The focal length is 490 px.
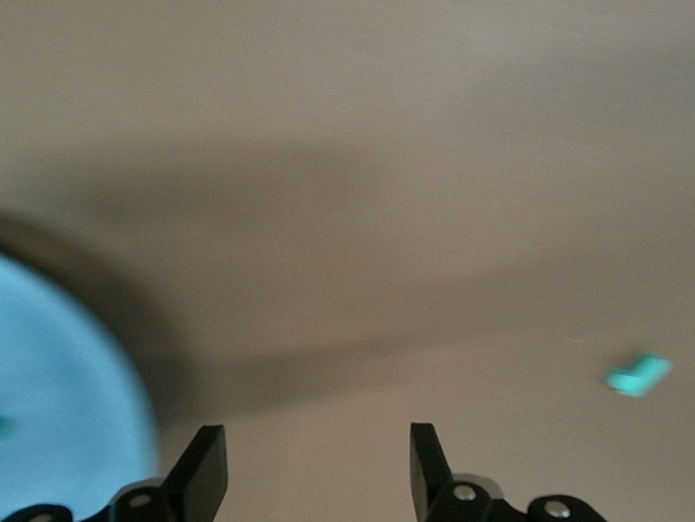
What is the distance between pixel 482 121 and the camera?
21.1 cm

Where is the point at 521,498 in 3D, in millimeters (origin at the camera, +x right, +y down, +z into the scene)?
(99, 135, 278)

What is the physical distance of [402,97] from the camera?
0.21 m

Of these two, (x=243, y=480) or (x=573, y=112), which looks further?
(x=243, y=480)

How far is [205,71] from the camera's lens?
196mm

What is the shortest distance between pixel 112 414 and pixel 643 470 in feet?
0.95

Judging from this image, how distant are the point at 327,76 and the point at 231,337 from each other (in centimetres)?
12.4

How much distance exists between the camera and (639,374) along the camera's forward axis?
0.25 metres

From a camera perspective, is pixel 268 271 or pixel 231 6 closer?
pixel 231 6

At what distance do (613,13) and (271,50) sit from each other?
142mm

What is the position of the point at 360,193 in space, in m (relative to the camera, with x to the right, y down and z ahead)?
(0.006, -0.030, 0.217)

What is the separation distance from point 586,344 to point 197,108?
0.713 ft

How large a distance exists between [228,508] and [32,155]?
198 millimetres

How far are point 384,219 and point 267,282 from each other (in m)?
0.06

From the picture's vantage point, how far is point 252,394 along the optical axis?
242 mm

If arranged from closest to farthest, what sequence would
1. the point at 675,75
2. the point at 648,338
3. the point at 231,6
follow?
the point at 231,6 < the point at 675,75 < the point at 648,338

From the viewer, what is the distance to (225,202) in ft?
0.70

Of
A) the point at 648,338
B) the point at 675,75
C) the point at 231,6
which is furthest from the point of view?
the point at 648,338

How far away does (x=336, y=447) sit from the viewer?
0.842 ft

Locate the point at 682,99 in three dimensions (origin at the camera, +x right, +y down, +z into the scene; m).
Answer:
(0.149, -0.072, 0.216)

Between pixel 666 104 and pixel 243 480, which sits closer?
pixel 666 104

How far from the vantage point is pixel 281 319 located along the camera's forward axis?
9.11 inches

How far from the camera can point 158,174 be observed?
20.7 centimetres
